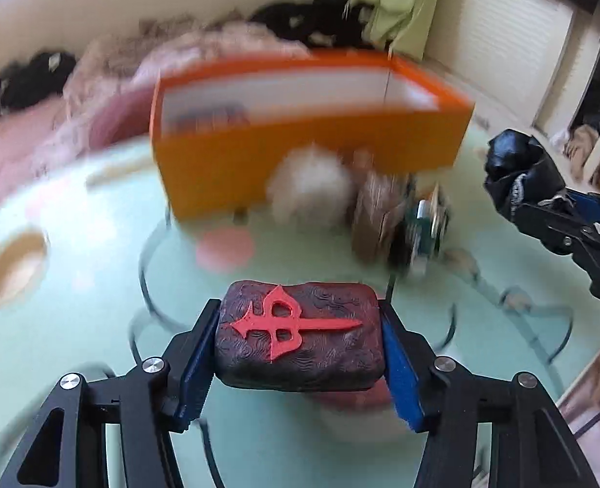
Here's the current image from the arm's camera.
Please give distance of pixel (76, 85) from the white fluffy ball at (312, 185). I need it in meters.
Approx. 1.017 m
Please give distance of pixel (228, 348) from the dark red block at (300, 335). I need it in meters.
Approx. 0.023 m
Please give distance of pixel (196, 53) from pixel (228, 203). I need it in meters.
Approx. 0.588 m
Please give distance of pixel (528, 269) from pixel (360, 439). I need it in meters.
Approx. 0.210 m
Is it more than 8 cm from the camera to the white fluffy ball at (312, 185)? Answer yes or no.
Yes
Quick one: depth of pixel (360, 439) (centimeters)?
Approx. 12.9 cm
